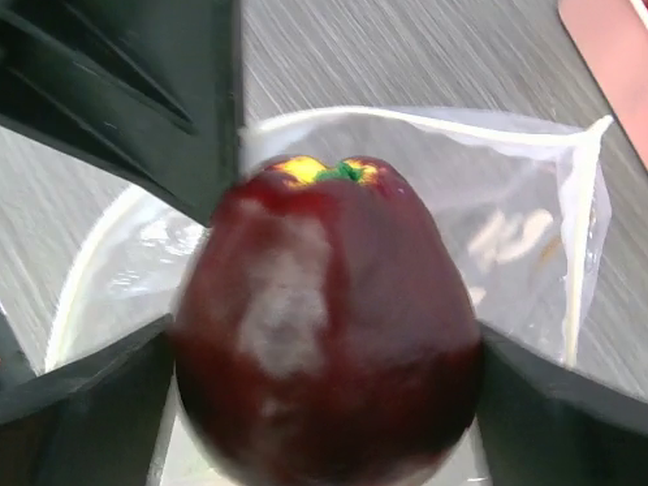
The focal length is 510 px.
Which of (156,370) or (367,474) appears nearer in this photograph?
(367,474)

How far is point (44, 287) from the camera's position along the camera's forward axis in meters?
0.38

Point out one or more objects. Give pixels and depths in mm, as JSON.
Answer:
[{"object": "dark red apple", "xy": [327, 335], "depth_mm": 97}]

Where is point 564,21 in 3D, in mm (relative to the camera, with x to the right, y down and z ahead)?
(185, -170, 396)

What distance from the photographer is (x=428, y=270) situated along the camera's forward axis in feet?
0.37

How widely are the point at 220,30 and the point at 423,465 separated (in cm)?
10.3

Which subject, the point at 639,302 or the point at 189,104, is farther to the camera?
the point at 639,302

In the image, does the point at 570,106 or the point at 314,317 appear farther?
the point at 570,106

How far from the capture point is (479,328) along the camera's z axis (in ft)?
0.44

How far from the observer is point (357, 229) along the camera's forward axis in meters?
0.10

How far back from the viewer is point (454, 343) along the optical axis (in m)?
0.11

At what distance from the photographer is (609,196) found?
0.38 meters

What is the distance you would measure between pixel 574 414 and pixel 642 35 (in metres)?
0.32

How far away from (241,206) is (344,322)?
0.116 feet

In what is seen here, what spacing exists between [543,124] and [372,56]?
0.14 meters

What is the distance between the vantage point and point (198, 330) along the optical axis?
4.31 inches

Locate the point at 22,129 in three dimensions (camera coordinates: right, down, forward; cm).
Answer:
(-6.7, -2.5, 11.5)

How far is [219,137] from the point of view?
13.1 centimetres
